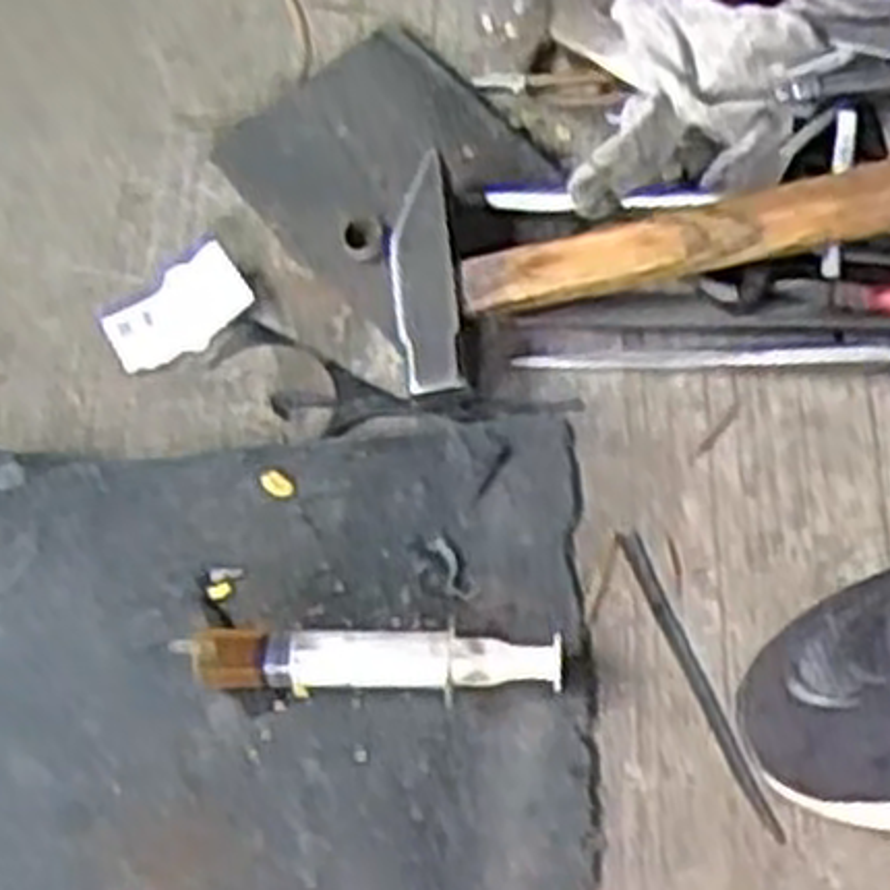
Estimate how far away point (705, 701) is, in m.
0.624
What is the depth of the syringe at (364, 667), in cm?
61.3
